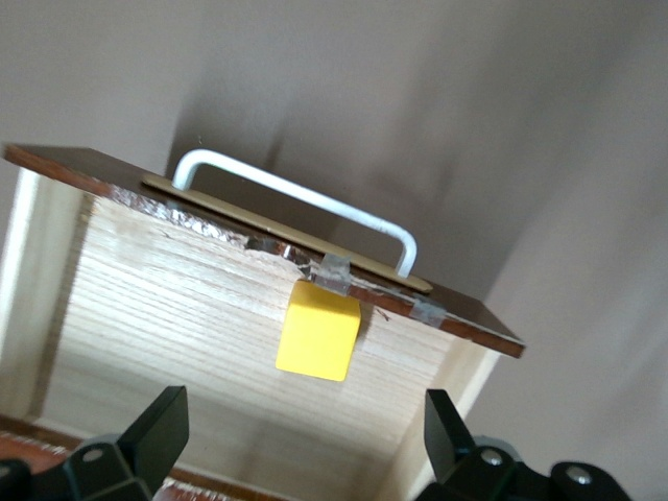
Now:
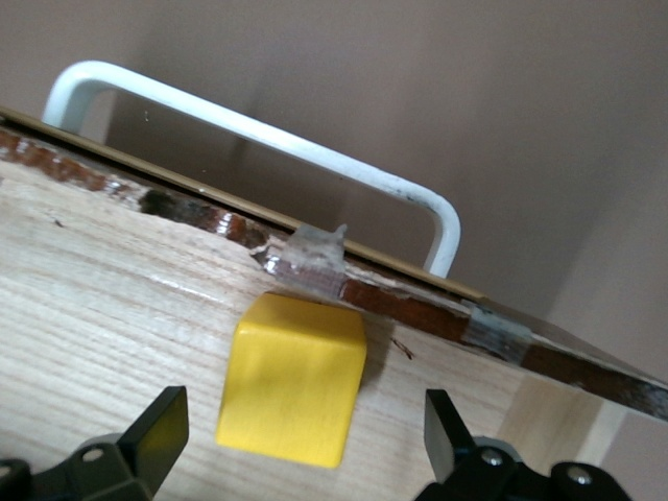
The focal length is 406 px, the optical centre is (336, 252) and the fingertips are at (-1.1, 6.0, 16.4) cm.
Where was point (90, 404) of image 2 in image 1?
[188, 346]
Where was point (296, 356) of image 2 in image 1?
[322, 322]
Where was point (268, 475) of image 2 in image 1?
[298, 389]
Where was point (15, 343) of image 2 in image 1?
[141, 309]
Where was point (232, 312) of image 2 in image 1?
[277, 291]
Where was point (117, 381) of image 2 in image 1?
[205, 332]
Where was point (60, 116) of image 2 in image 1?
[183, 183]
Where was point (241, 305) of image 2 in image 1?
[283, 287]
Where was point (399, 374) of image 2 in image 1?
[380, 329]
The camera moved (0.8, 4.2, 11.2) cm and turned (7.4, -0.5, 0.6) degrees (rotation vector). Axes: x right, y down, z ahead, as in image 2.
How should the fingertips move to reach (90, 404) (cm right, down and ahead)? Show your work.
Same point in image 1: (188, 346)
Lens distortion: small
With the camera's turn undone = (188, 346) rotated by (-7.4, 0.5, -0.6) degrees = (188, 404)
Disparity in x = 188 - 90 = 98 px
Pixels from centre = 188 - 336 = -148 px
Depth = (focal length * move right - pixels from centre * move ahead) / disparity = (406 * 0.8 - (-148) * 11.2) / 98 = (324.8 - (-1657.6)) / 98 = 1982.4 / 98 = 20.2 cm
Right of the camera: about -12.4 cm
Down from the camera: about 7.7 cm
Offset = (right, down, depth) - fingertips = (-12.4, 7.7, 20.2) - (-1.1, 6.0, 16.4) = (-11.3, 1.7, 3.8) cm
Between the fingers? no
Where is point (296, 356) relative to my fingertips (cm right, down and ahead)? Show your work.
Same point in image 1: (322, 322)
Lens distortion: small
With the camera's turn undone = (322, 322) rotated by (-7.4, 0.5, -0.6) degrees = (326, 378)
Disparity in x = 326 - 296 = 30 px
Pixels from centre = 326 - 336 = -10 px
Depth = (focal length * move right - pixels from centre * move ahead) / disparity = (406 * 0.8 - (-10) * 11.2) / 30 = (324.8 - (-112)) / 30 = 436.8 / 30 = 14.6 cm
Right of the camera = (x - centre x) * depth / focal length = (296 - 336) * 14.6 / 406 = -1.4 cm
Down from the camera = (y - centre y) * depth / focal length = (356 - 252) * 14.6 / 406 = 3.7 cm
Offset = (right, down, depth) - fingertips = (-1.4, 3.7, 14.6) - (-1.1, 6.0, 16.4) = (-0.3, -2.3, -1.8) cm
Between the fingers? no
